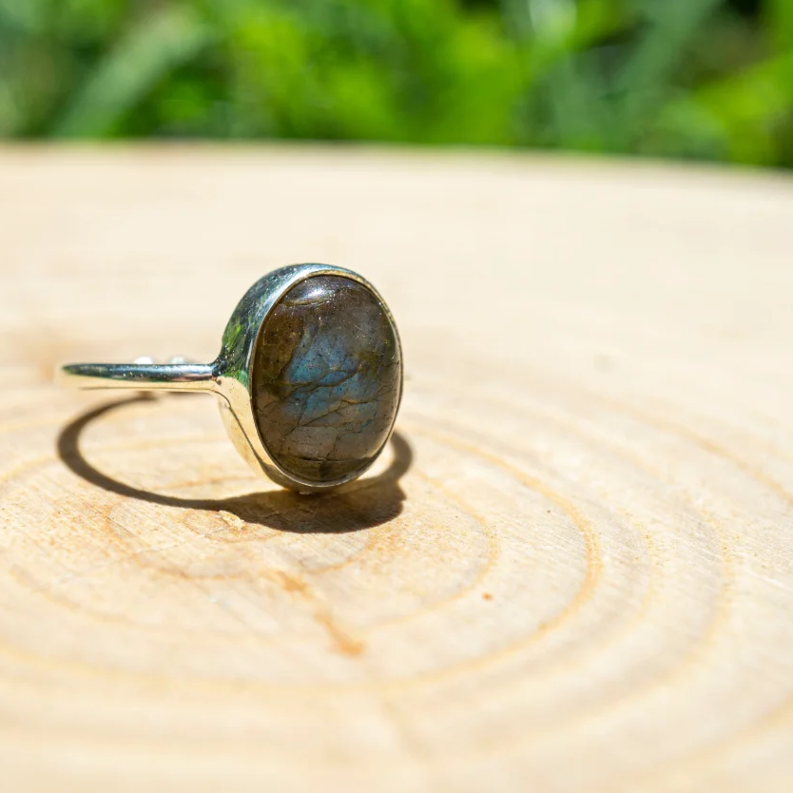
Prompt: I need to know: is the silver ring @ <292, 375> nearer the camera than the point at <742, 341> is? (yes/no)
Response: Yes

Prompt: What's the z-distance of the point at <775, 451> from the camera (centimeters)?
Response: ~12.0 centimeters

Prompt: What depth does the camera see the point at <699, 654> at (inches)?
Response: ~3.7 inches

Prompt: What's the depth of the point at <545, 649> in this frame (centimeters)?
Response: ~9.4 centimeters

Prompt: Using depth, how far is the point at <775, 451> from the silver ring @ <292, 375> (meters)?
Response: ~0.034 meters

